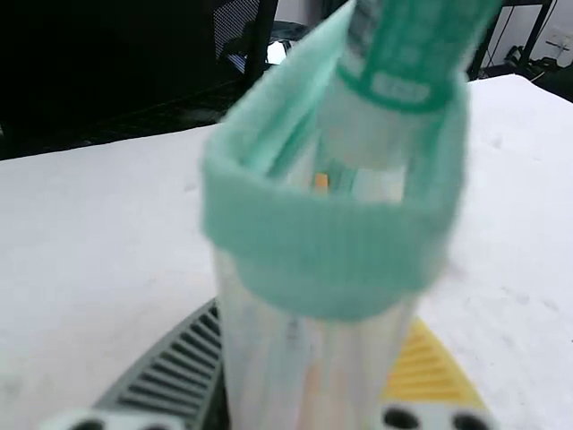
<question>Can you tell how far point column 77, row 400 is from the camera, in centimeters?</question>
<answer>22.1</answer>
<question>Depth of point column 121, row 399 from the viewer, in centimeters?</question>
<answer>8.1</answer>
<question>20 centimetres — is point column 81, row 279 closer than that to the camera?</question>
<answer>No</answer>
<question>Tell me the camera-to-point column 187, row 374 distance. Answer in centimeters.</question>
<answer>8.9</answer>
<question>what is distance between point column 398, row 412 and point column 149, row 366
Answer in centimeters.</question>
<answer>5.3</answer>
